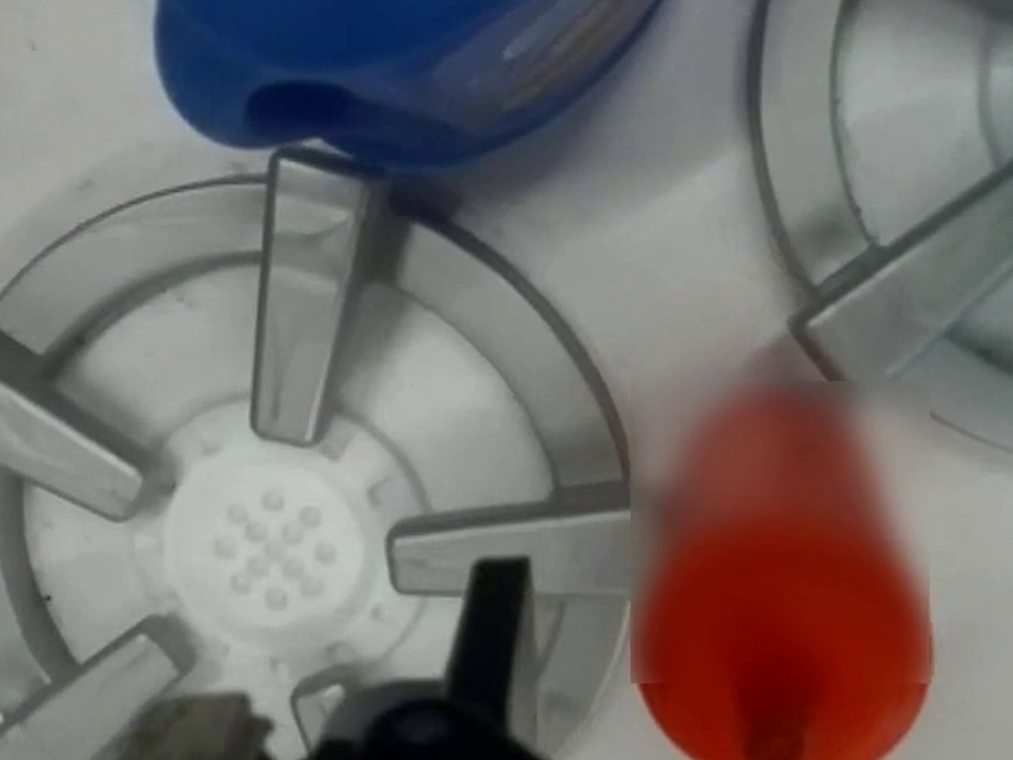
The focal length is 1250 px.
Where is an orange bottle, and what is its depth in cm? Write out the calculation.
Pixel: (782, 609)
Edge pixels: (636, 649), (898, 543)
Apparent size = √((898 - 636)² + (649 - 543)²) = 283 px
True size ≈ 3.2 cm
Distance = focal length · true size / apparent size = 1250 · 3.2 / 283 = 14.1 cm
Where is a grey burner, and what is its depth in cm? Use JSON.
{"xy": [944, 269], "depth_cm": 19.6}
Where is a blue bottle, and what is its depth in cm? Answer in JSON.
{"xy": [408, 14], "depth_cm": 12.3}
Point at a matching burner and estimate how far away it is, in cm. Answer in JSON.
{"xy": [315, 313], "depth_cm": 20.5}
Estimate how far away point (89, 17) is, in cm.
21.6
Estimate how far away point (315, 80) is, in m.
0.131
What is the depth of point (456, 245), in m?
0.213
